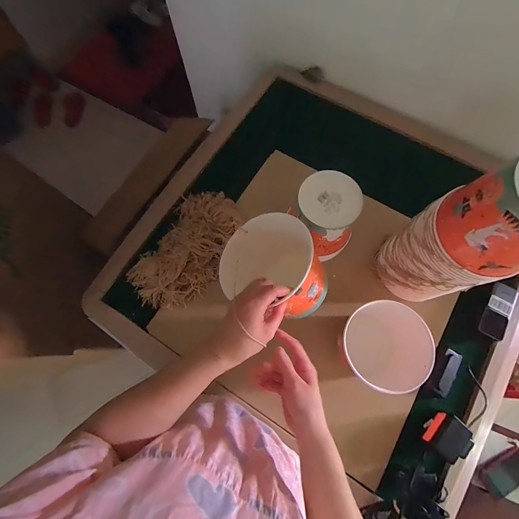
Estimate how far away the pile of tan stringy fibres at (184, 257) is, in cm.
65.6
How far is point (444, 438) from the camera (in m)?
0.515
